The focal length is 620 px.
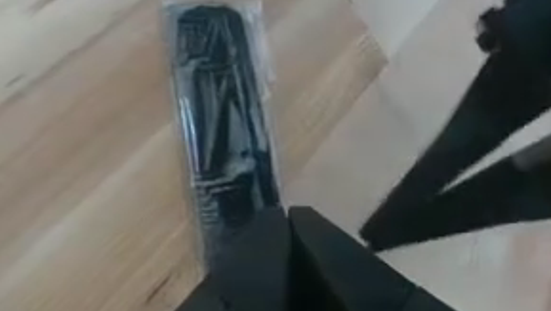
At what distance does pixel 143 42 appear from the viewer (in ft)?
0.630

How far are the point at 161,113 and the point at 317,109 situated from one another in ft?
0.214

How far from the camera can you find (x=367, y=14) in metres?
0.259

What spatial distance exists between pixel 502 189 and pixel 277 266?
0.116 m

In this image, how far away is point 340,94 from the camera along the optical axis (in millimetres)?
240

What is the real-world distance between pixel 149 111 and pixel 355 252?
11.8 cm

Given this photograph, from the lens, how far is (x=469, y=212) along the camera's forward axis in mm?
183

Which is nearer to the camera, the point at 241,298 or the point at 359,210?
the point at 241,298

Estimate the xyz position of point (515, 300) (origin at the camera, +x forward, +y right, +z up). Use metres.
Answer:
(0.281, 0.105, -0.063)

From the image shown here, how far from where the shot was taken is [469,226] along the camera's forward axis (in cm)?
18.4

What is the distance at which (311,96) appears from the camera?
0.758ft

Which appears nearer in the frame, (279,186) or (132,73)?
(132,73)

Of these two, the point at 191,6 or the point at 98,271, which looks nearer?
the point at 98,271

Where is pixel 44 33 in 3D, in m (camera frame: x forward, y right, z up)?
(0.173, -0.067, 0.035)

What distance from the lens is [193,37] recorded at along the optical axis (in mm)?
203

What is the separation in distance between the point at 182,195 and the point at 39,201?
0.044 m

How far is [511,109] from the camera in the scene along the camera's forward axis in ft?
0.554
